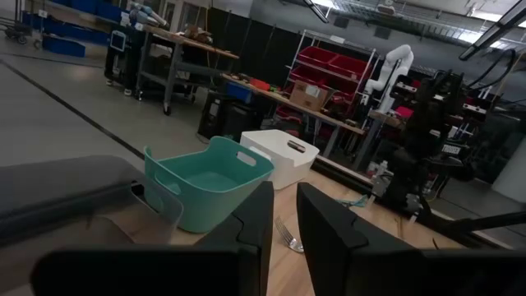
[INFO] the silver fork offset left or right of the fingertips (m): right: 0.033
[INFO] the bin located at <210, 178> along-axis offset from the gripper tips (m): 0.368
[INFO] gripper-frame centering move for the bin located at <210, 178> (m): left: 0.115 / down: 0.170
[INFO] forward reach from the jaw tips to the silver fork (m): 0.245
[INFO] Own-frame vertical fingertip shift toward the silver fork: down
